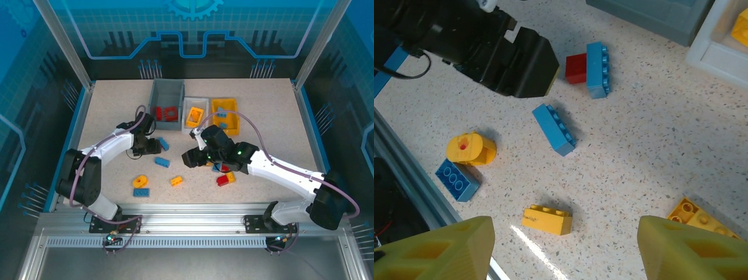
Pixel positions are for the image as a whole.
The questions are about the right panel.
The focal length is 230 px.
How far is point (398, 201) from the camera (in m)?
0.360
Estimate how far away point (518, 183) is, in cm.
30.3
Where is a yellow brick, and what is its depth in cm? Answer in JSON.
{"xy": [546, 219], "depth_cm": 24.4}
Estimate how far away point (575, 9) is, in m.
0.356
